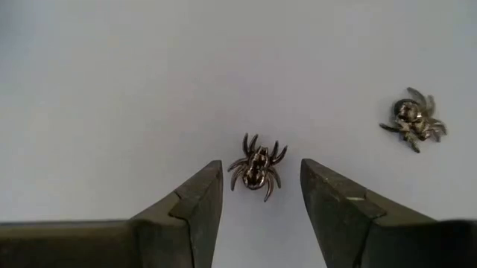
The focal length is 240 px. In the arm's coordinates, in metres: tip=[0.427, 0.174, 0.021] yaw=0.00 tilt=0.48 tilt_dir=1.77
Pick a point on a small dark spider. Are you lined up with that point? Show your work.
Small dark spider: pixel (257, 173)
Spot straight below the gripper: (261, 173)
Error right in the image ~ -0.002 m
Error up in the image ~ 0.000 m
Image right, in the arm's axes = (cos(yaw), sin(yaw)) = (cos(0.00), sin(0.00)) = (1.000, 0.000)
Image up, in the arm's axes = (-sin(yaw), cos(yaw)) = (0.000, 1.000)
Move = error right * image right + error up * image up = -0.002 * (1.000, 0.000) + 0.000 * (0.000, 1.000) = (-0.002, 0.000) m
Goal = tip + move = (0.427, 0.174) + (-0.002, 0.000) = (0.425, 0.174) m
Distance to move = sqrt((-0.002)**2 + 0.000**2) = 0.002 m
Lined up (within 0.02 m)? 0.002 < 0.02, so yes
